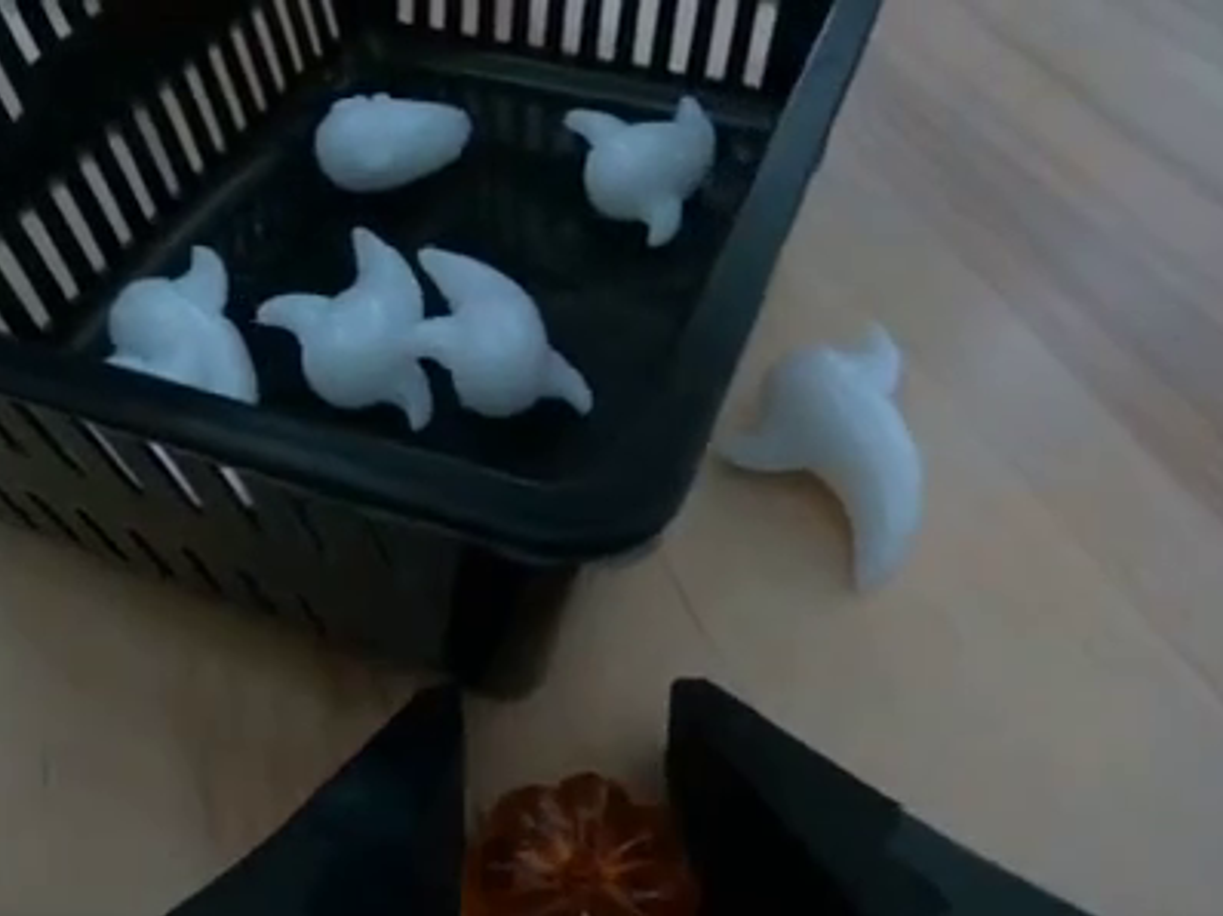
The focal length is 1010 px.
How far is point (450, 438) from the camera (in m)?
0.13
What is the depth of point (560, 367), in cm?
13.5
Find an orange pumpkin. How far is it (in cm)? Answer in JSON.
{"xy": [576, 902], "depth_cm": 9.3}
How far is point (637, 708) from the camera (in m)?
0.11
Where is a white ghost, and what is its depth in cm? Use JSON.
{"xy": [849, 447], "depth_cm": 12.8}
